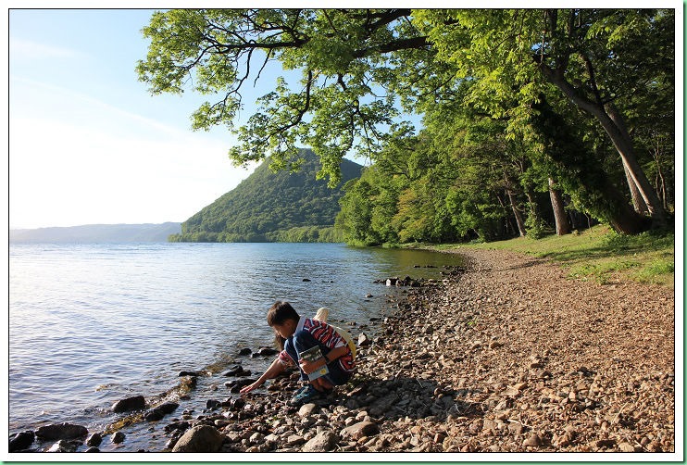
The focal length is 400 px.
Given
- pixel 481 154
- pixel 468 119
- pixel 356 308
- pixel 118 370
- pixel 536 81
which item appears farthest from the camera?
pixel 481 154

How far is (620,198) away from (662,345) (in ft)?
47.8

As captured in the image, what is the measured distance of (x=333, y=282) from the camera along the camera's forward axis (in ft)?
81.6

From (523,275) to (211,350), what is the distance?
13.6 m

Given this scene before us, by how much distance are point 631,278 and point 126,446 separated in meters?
12.6

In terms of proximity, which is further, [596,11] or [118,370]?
[596,11]

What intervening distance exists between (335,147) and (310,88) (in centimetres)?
254

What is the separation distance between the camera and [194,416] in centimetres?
641

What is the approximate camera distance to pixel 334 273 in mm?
30219

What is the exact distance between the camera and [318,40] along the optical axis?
1128 cm

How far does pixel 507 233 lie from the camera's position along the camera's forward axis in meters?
53.8

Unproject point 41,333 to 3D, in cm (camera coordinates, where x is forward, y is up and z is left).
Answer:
(1212, -305, 909)

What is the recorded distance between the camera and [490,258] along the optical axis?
3106 centimetres

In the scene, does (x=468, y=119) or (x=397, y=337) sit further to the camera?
(x=468, y=119)

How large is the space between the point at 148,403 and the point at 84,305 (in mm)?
13558

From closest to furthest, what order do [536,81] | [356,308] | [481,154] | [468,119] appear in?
[536,81], [356,308], [468,119], [481,154]

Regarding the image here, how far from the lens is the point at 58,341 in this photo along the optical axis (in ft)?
37.0

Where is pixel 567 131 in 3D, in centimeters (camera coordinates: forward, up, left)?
(1808, 455, -1003)

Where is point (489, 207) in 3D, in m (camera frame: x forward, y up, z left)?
(50.12, 3.05, -18.14)

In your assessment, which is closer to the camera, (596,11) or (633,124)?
(596,11)

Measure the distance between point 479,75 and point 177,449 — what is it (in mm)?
10364

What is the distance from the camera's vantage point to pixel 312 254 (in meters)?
63.6

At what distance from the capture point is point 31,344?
10.9 meters
